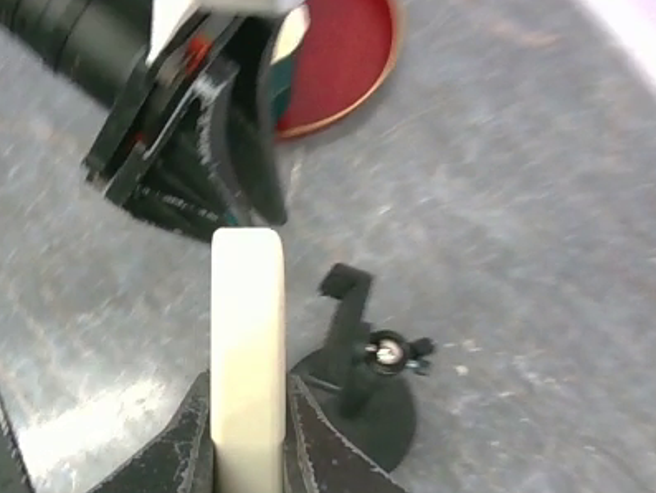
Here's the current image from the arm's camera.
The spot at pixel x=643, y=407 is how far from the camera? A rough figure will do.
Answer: ~56 centimeters
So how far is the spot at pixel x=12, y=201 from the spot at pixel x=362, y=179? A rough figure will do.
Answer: ~32 centimeters
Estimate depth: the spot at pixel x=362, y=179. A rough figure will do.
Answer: ~62 centimeters
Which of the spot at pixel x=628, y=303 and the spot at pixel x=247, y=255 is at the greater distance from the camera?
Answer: the spot at pixel x=628, y=303
